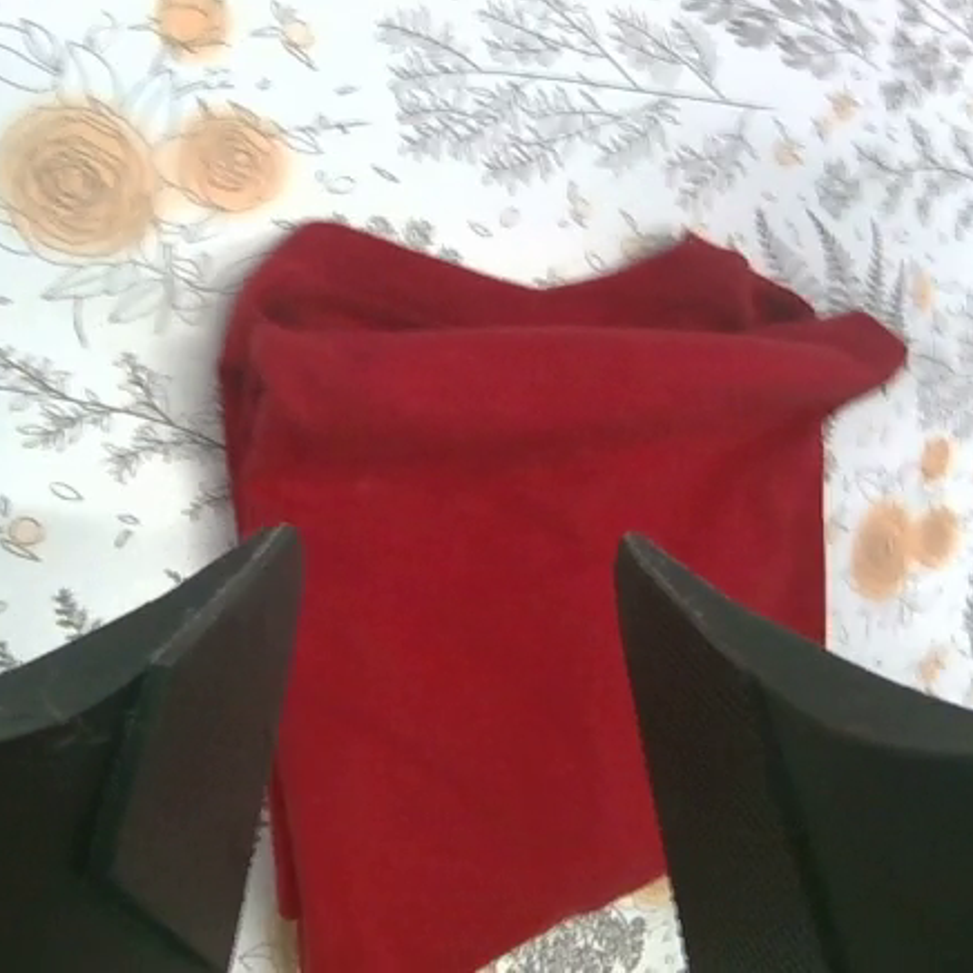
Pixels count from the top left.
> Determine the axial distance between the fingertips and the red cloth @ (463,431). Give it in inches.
3.1 inches
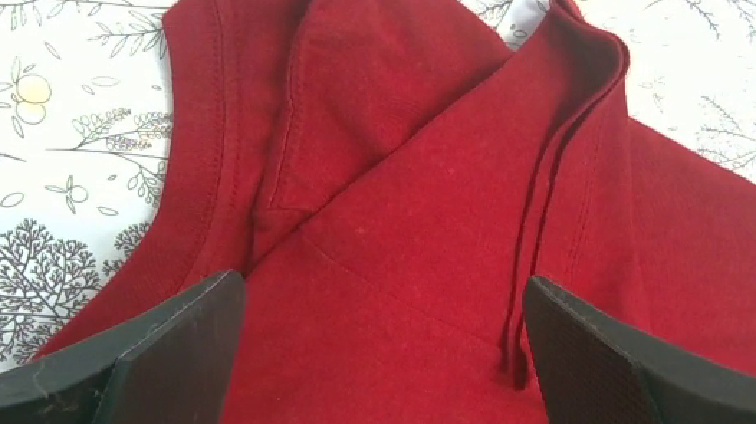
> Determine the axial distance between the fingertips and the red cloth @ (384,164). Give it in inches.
2.7 inches
